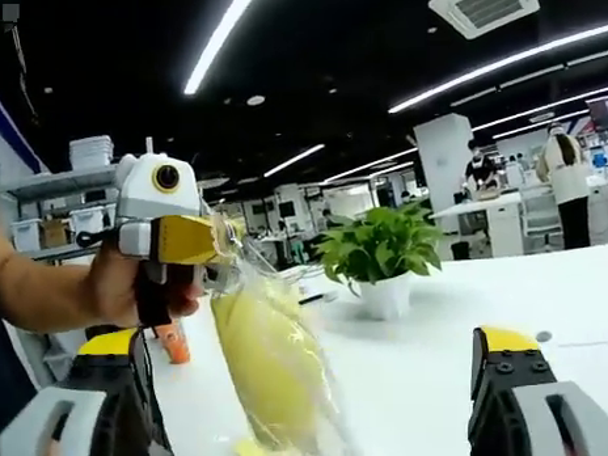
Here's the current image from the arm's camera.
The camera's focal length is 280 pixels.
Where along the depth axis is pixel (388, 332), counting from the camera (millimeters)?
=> It's roughly 669 millimeters from the lens.
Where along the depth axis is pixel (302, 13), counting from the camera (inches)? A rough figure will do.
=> Roughly 75 inches.
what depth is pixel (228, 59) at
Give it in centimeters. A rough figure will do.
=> It's about 239 centimeters away.
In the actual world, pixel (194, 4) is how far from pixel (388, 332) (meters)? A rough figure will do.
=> Roughly 2.41 meters in a straight line.
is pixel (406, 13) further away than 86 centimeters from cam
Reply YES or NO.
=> YES
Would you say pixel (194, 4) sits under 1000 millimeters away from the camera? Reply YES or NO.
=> NO
